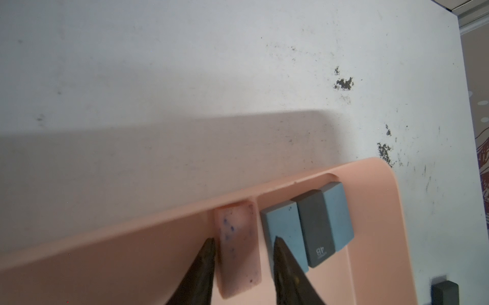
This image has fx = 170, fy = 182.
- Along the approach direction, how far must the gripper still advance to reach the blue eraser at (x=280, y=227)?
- 1.5 centimeters
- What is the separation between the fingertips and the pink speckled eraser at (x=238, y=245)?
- 0.4 centimeters
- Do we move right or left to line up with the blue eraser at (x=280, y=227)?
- right
